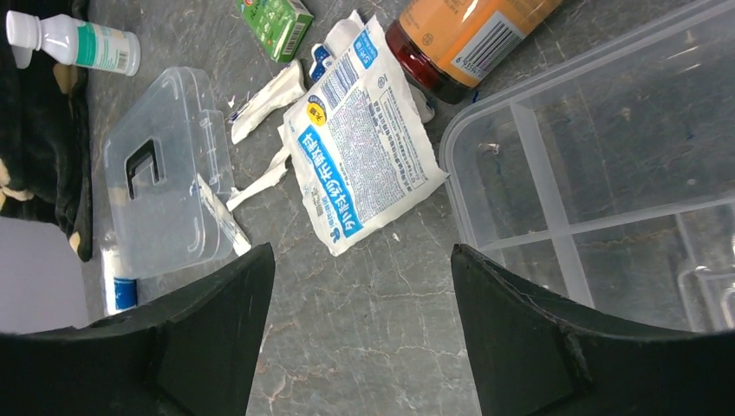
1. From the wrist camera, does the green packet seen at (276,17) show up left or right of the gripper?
Left.
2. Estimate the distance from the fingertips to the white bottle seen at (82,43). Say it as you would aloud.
Thirty-nine centimetres.
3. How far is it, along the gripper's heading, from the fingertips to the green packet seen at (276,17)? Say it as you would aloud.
Fifteen centimetres.
